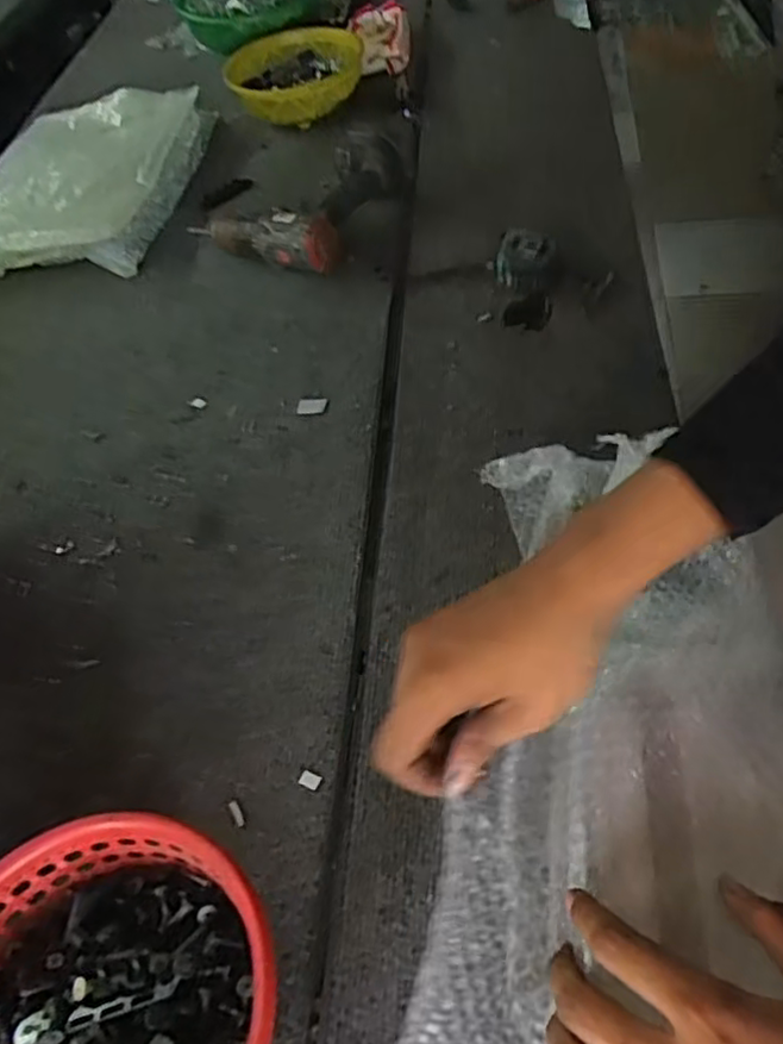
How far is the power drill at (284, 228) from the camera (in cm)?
87.1
